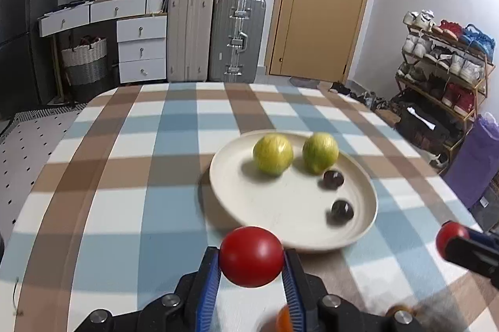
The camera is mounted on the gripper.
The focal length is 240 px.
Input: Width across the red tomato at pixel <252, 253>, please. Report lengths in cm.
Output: approximately 3.1 centimetres
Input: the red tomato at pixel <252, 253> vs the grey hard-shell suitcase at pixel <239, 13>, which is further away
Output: the grey hard-shell suitcase
